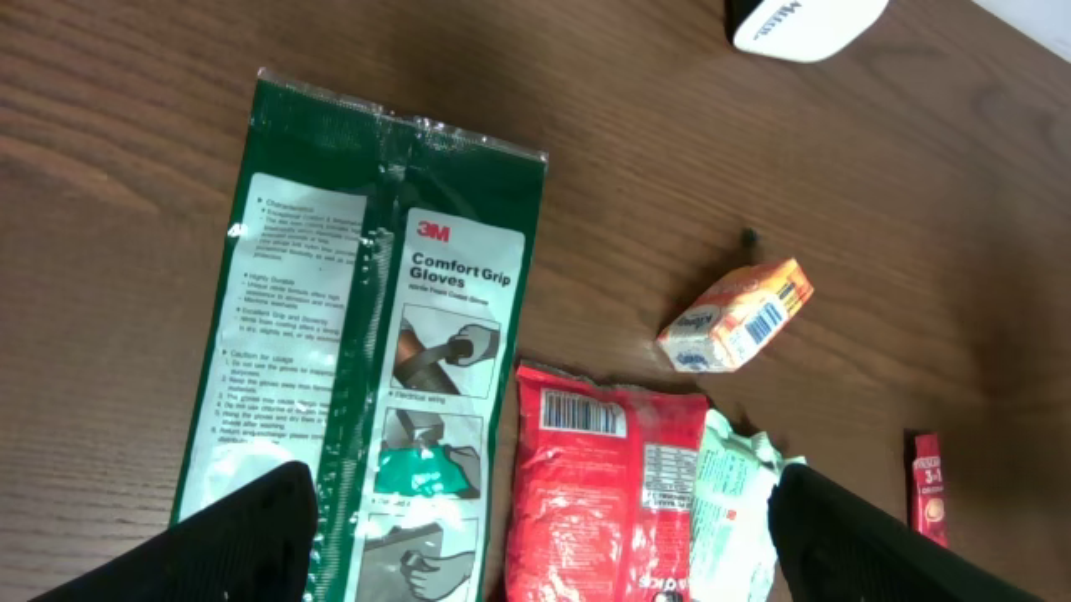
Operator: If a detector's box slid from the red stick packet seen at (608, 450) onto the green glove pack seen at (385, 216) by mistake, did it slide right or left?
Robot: left
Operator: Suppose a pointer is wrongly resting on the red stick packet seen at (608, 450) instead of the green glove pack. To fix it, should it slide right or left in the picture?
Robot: left
